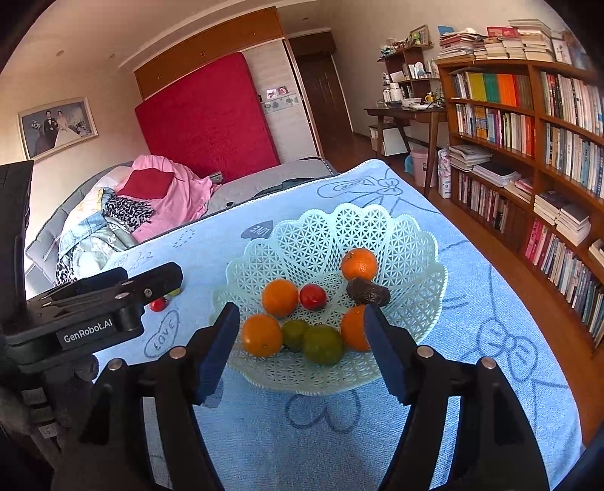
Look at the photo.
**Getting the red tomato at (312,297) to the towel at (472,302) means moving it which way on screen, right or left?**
right

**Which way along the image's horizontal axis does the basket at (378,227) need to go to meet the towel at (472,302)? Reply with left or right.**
right

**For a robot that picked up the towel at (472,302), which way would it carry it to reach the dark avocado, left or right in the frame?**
left

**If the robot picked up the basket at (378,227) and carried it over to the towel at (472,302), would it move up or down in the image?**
down

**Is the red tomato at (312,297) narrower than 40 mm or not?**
yes

